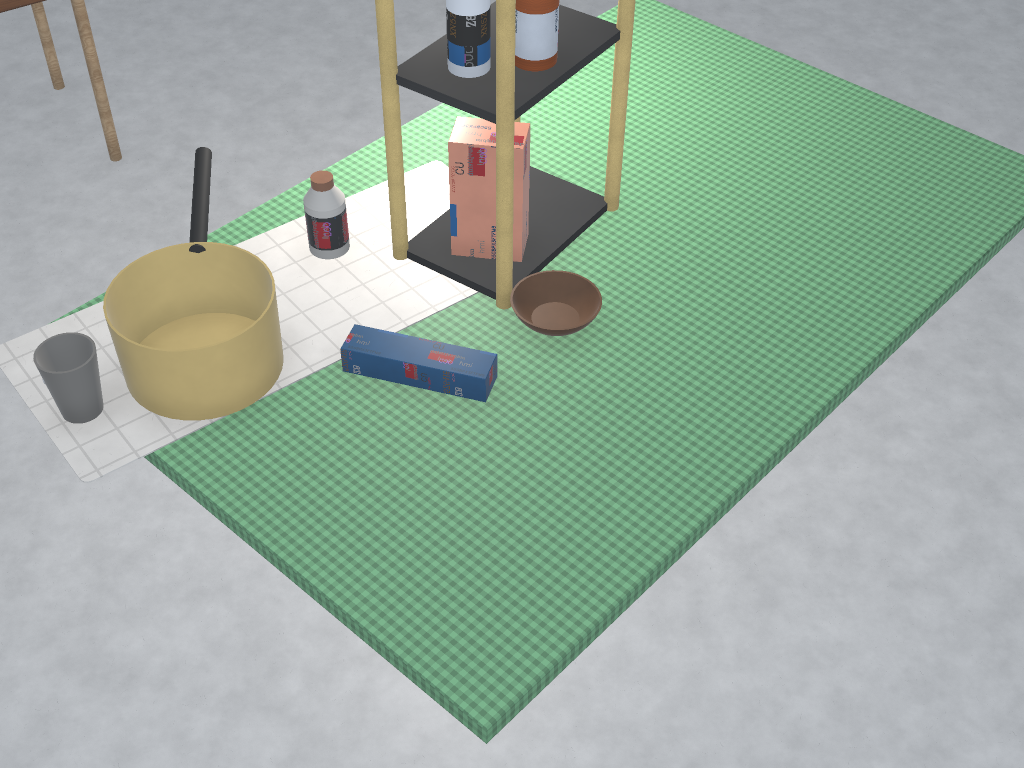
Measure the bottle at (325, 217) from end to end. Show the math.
Real size ≈ 12.3 cm
Opposite edges: (320, 170), (331, 258)
Size in the image = √((331 − 320)² + (258 − 170)²) = 89 px
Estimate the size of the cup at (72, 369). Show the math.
Real size ≈ 10.6 cm
Opposite edges: (55, 335), (96, 417)
Size in the image = √((96 − 55)² + (417 − 335)²) = 92 px
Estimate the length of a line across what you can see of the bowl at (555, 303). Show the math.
Real size ≈ 11.6 cm
Opposite edges: (511, 303), (601, 303)
Size in the image = 601 − 511 = 90 px
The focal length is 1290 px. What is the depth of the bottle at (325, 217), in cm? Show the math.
Distance = focal length × real size / size in the image = 1290 × 12.3 / 89 = 178.3 cm
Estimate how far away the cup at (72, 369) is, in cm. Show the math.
Distance = focal length × real size / size in the image = 1290 × 10.6 / 92 = 148.6 cm
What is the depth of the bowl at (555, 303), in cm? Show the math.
Distance = focal length × real size / size in the image = 1290 × 11.6 / 90 = 166.3 cm
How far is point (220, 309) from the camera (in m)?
1.66
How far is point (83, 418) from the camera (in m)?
1.52
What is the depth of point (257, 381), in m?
1.54
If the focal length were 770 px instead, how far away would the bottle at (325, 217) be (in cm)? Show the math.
Distance = focal length × real size / size in the image = 770 × 12.3 / 89 = 106.4 cm
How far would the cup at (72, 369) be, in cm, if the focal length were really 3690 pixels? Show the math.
Distance = focal length × real size / size in the image = 3690 × 10.6 / 92 = 425.2 cm
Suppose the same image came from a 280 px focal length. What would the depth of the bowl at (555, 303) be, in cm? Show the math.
Distance = focal length × real size / size in the image = 280 × 11.6 / 90 = 36.1 cm
